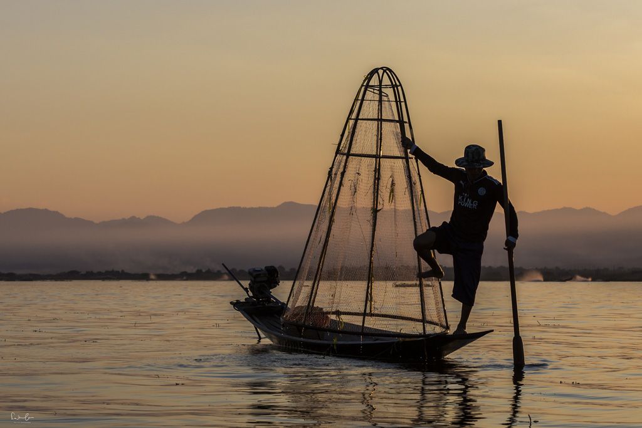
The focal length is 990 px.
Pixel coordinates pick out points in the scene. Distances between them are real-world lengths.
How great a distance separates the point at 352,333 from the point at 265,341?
23.0 ft

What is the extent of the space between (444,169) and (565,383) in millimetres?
4548

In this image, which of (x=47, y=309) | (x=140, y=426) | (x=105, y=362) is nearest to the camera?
(x=140, y=426)

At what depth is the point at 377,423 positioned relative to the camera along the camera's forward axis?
13250 millimetres

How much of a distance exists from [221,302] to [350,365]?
43771 millimetres

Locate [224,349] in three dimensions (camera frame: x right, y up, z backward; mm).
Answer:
(-2484, -3472, -25344)

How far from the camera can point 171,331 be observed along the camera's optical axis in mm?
32406

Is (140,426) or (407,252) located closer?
(140,426)

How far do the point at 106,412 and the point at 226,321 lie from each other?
84.3 ft

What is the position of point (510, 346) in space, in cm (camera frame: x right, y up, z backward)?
(487, -342, -2545)

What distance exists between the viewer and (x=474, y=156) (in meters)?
18.4

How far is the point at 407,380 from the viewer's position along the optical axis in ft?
59.4

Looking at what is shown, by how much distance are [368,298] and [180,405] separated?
8.79 meters

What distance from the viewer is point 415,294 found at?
2188cm

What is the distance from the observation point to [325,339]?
2262cm

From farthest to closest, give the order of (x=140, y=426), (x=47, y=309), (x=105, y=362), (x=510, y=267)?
(x=47, y=309)
(x=105, y=362)
(x=510, y=267)
(x=140, y=426)

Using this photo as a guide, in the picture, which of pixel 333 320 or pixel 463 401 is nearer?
pixel 463 401

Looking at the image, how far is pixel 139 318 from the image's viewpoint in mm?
42219

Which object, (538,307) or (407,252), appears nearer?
(407,252)

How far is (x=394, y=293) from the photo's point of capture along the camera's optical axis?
22.4 m

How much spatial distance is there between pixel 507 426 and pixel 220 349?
1303 cm

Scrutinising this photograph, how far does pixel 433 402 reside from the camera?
15.3 meters

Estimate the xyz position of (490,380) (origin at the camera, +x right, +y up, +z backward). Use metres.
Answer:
(3.10, -3.04, -18.06)
